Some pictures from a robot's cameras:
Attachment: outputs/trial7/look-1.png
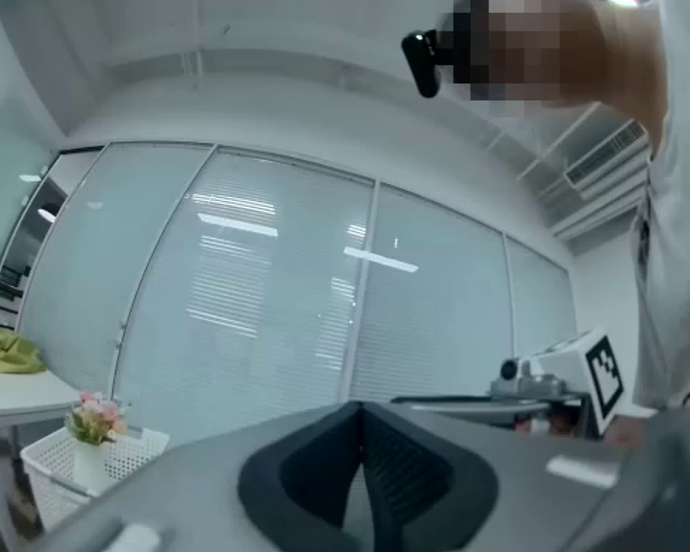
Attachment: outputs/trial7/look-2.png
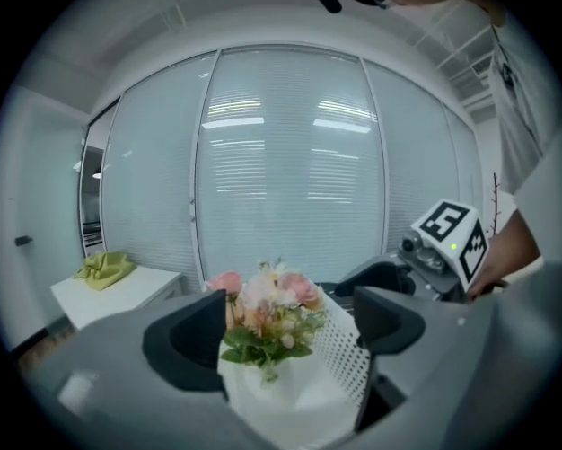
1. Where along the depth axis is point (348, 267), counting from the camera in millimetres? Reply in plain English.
About 761 mm from the camera.
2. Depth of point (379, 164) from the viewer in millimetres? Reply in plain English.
Around 675 mm.
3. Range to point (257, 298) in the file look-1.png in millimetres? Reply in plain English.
Somewhere near 968 mm.
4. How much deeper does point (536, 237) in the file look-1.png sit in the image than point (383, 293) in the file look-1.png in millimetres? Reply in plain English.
Looks like 478 mm.
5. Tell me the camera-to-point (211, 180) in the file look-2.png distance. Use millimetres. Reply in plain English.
Approximately 686 mm.
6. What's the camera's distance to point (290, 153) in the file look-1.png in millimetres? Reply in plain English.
About 1292 mm.
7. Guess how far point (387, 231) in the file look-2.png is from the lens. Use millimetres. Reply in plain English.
The camera is 707 mm from point (387, 231) in the file look-2.png.
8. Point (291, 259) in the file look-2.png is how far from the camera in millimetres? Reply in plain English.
It's about 750 mm away.
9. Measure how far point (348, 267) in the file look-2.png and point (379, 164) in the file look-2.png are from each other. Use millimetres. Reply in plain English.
Somewhere around 666 mm.
